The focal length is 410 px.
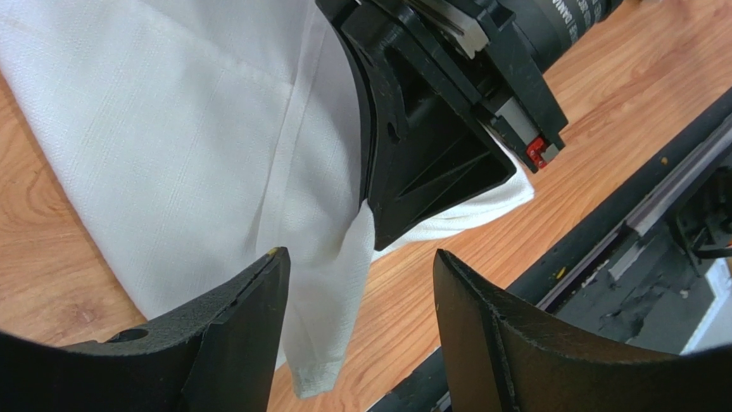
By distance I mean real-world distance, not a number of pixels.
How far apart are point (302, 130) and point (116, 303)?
117 mm

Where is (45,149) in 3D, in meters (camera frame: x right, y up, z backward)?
(-0.129, 0.023, -0.163)

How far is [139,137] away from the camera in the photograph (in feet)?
0.591

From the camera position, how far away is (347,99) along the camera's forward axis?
9.10 inches

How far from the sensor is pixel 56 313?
0.159 meters

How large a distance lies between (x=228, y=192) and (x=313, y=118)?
0.060 metres

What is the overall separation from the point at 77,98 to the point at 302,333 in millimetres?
142

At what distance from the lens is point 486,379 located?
8.8 centimetres

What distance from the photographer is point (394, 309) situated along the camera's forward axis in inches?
9.16

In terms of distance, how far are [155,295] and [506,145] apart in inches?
6.29

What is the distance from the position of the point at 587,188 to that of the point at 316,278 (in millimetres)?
243

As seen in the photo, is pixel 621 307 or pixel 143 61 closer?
pixel 143 61

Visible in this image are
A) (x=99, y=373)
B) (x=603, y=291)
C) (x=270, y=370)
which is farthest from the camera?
(x=603, y=291)

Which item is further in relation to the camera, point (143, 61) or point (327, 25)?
point (327, 25)

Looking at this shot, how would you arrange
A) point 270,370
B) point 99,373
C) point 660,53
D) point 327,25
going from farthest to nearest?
point 660,53
point 327,25
point 270,370
point 99,373

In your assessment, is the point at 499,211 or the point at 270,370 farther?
the point at 499,211

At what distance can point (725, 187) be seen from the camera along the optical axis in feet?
1.306

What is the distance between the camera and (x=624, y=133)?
0.364 metres

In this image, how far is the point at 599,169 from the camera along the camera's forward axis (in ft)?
1.120

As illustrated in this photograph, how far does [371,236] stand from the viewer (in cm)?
19.8

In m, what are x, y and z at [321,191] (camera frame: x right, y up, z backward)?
(-0.023, 0.008, -0.218)

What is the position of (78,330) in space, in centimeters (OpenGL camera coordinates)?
(-11.5, -5.0, -16.2)

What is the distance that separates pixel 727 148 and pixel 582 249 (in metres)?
0.262
